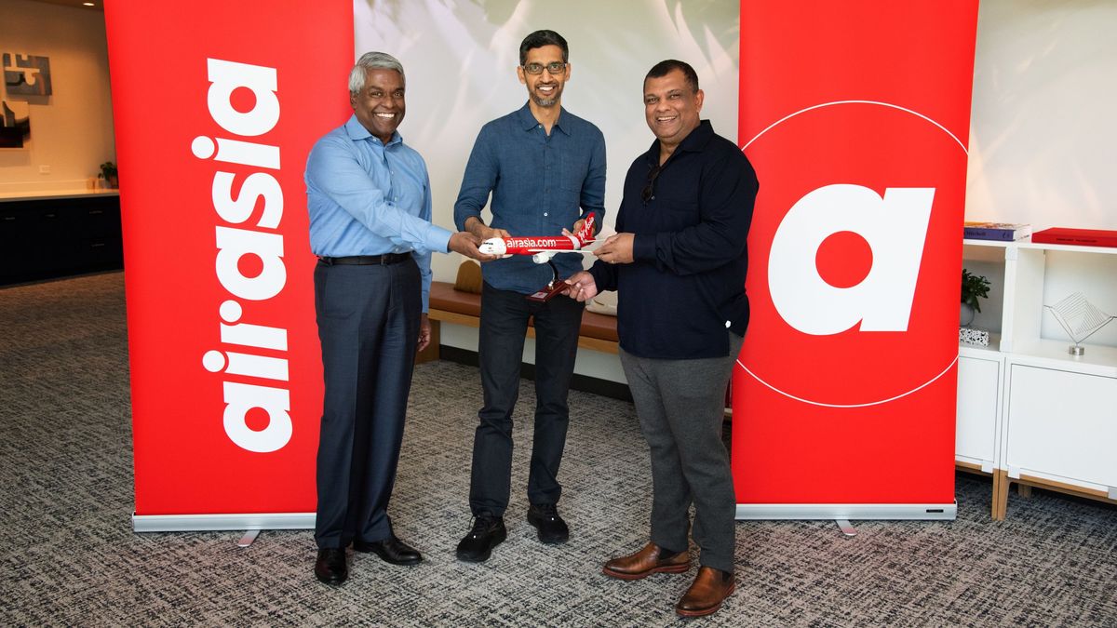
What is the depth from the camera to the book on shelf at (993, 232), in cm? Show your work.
Edge pixels: (963, 229), (1031, 234)
True size parallel to the image plane ≈ 28.1 cm
Apparent size = √((1031 − 963)² + (234 − 229)²) = 68 px
Focal length ≈ 950 px
Depth = focal length × true size ÷ apparent size = 950 × 28.1 ÷ 68 = 392.6 cm
